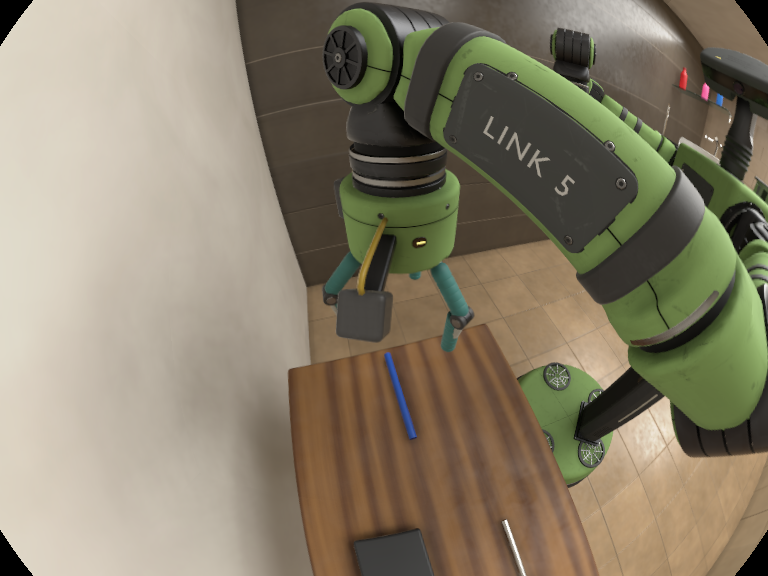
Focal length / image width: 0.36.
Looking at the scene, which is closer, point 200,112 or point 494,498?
point 494,498

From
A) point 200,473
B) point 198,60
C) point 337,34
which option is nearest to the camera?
point 337,34

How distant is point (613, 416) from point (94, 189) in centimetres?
128.7

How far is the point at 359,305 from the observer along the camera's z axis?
12.8cm

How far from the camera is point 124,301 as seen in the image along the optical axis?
9.52 inches

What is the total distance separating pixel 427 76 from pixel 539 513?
0.494m

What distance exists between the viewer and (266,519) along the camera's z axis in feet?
1.320

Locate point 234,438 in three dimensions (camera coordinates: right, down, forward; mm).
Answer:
(-300, 302, 434)

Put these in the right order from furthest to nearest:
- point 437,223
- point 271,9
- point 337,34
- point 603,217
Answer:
point 271,9 > point 437,223 > point 337,34 > point 603,217

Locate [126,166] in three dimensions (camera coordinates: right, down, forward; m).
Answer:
(-0.380, -0.179, 0.246)

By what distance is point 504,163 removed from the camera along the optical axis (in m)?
0.089

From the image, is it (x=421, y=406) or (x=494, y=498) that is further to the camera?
(x=421, y=406)

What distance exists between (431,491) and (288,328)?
0.932 m

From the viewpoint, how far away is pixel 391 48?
0.088m

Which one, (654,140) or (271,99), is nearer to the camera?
(654,140)

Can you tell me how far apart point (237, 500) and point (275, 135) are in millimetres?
1377

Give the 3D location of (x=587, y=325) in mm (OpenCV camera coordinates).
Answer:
(1283, 236, 1383)

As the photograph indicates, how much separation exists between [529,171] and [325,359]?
1.424 metres

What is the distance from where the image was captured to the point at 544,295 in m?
1.592

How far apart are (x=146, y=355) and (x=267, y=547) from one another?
18.01 inches

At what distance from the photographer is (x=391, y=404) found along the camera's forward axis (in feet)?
1.366

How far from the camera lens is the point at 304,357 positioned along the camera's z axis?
1272 mm

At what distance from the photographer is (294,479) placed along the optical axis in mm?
648
